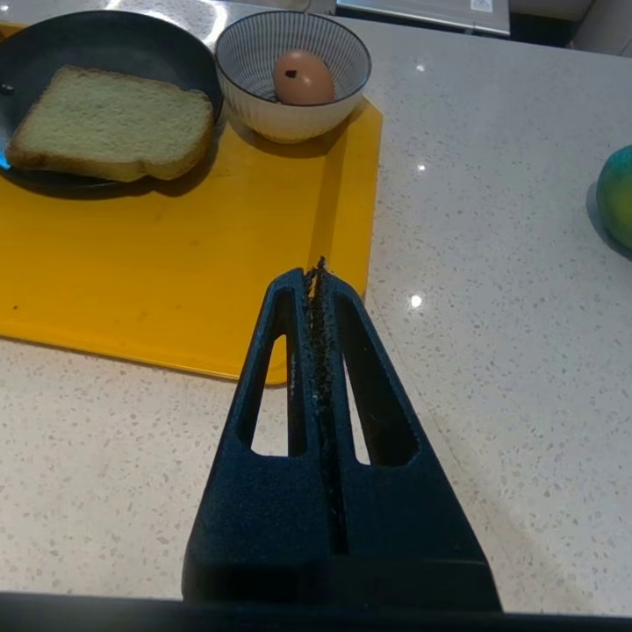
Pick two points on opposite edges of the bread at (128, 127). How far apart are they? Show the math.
Real size ≈ 14.0 cm
Opposite edges: (26, 114), (210, 138)
Size in pixels = √((210 − 26)² + (138 − 114)²) = 186 px
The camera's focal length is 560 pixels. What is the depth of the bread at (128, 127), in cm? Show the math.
Depth = focal length × real size ÷ size in pixels = 560 × 14.0 ÷ 186 = 42.2 cm
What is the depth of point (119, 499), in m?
0.302
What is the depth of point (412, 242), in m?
0.403
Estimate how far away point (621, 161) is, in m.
0.390
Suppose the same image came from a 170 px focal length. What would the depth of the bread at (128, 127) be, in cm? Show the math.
Depth = focal length × real size ÷ size in pixels = 170 × 14.0 ÷ 186 = 12.8 cm
